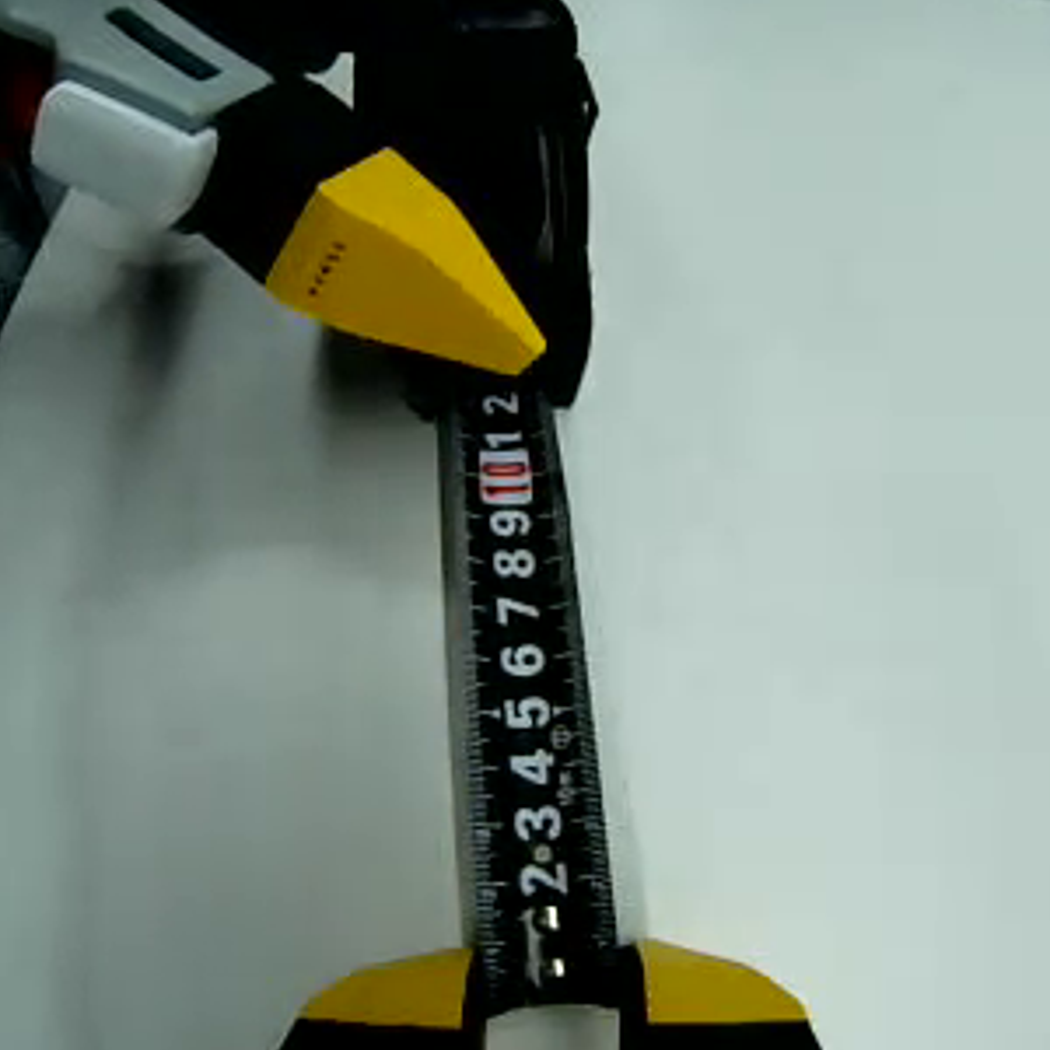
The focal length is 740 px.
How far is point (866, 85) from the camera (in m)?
0.237
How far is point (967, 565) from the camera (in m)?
0.156
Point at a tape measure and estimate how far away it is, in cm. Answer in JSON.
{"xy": [540, 894], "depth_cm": 10.8}
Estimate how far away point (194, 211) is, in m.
0.112
